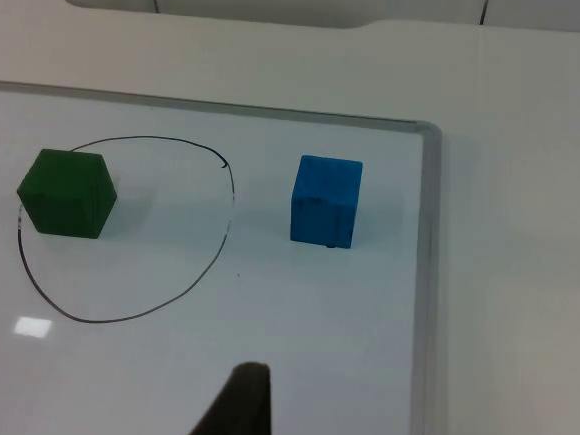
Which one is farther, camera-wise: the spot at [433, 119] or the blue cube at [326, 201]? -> spot at [433, 119]
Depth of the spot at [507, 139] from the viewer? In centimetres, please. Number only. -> 58.9
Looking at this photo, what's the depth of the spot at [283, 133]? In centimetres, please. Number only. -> 59.3
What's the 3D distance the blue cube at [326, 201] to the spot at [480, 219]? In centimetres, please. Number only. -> 14.8
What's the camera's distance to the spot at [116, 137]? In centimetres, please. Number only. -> 59.0
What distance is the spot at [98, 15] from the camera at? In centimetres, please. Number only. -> 75.4
